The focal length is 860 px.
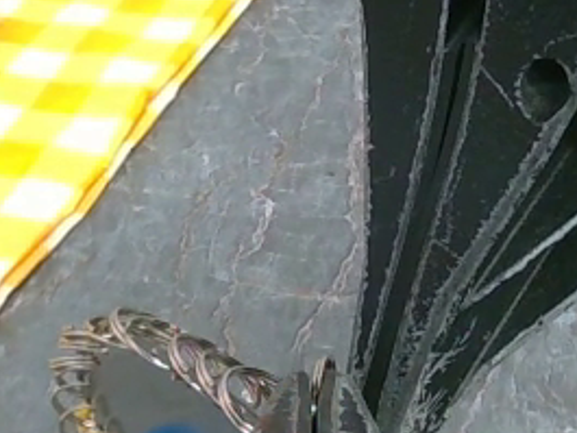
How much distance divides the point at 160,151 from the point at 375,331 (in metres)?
0.273

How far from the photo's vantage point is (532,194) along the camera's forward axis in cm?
15.2

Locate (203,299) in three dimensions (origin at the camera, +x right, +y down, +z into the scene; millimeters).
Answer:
(-33, 33, 339)

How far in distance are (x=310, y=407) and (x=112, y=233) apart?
24.9 cm

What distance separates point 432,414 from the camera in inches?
6.24

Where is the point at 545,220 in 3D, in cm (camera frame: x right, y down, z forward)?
(4.6, 0.1, 15.3)

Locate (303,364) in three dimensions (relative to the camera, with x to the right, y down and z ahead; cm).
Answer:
(0.6, 5.5, 31.5)

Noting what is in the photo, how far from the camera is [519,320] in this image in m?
0.170

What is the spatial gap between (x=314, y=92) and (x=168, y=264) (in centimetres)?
14.3

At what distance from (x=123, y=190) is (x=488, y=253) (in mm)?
264

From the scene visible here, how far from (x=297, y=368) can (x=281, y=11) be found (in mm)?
262

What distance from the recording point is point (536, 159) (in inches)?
5.08

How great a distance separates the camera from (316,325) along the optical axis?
330mm

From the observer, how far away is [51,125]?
41.0 cm

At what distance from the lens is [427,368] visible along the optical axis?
14.8 cm

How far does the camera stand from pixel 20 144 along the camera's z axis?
15.67 inches

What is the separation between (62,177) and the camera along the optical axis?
380mm

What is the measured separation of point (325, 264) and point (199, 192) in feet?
0.230
